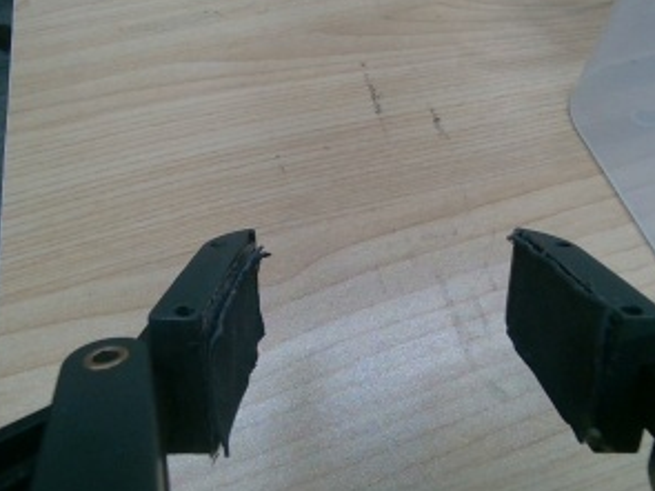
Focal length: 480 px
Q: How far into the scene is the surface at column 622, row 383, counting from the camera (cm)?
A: approximately 7.2 cm
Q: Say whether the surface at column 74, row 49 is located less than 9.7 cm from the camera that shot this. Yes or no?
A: no
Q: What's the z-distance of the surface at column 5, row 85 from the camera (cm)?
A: approximately 104.1 cm
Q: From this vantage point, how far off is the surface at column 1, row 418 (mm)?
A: approximately 148 mm
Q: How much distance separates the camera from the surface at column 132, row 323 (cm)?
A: approximately 15.9 cm
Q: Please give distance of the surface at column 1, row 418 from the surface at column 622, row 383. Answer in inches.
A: approximately 6.5 in
